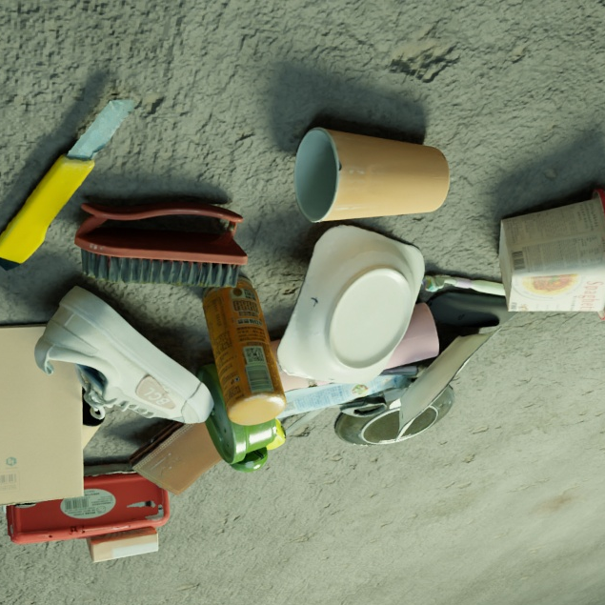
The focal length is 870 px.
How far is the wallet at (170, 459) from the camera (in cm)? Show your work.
Edge pixels: (141, 475), (205, 424)
Actual size across the line of sight ~ 10.4 cm
Size in the image = sqrt((205 - 141)**2 + (475 - 424)**2) = 82 px
Distance from the camera = focal length * actual size / size in the image = 870 * 10.4 / 82 = 110.3 cm
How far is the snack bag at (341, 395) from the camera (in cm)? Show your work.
Edge pixels: (286, 403), (417, 375)
Actual size across the line of sight ~ 16.2 cm
Size in the image = sqrt((417 - 286)**2 + (403 - 375)**2) = 134 px
Distance from the camera = focal length * actual size / size in the image = 870 * 16.2 / 134 = 105.2 cm
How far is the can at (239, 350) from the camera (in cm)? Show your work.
Edge pixels: (227, 287), (260, 423)
Actual size across the line of sight ~ 13.9 cm
Size in the image = sqrt((260 - 227)**2 + (423 - 287)**2) = 140 px
Distance from the camera = focal length * actual size / size in the image = 870 * 13.9 / 140 = 86.4 cm
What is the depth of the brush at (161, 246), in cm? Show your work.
Edge pixels: (75, 244), (245, 253)
Actual size across the line of sight ~ 15.0 cm
Size in the image = sqrt((245 - 75)**2 + (253 - 244)**2) = 170 px
Distance from the camera = focal length * actual size / size in the image = 870 * 15.0 / 170 = 76.8 cm
